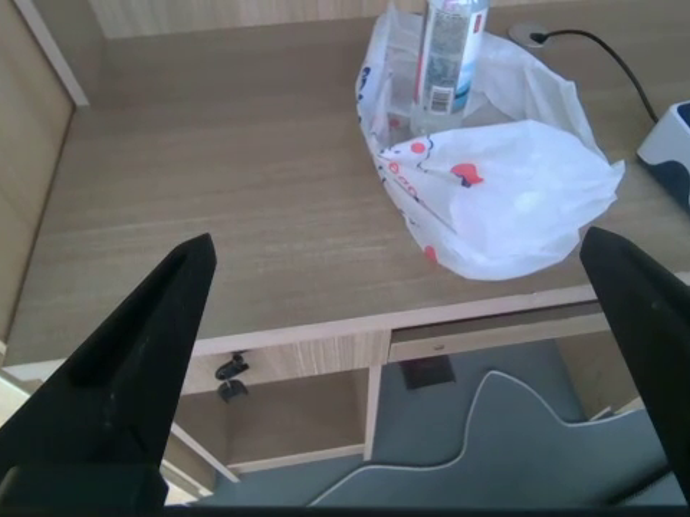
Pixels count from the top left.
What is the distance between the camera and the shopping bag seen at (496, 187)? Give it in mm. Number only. 343
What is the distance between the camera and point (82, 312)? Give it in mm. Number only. 399
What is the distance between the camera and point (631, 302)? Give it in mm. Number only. 102
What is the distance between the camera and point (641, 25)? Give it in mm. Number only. 686
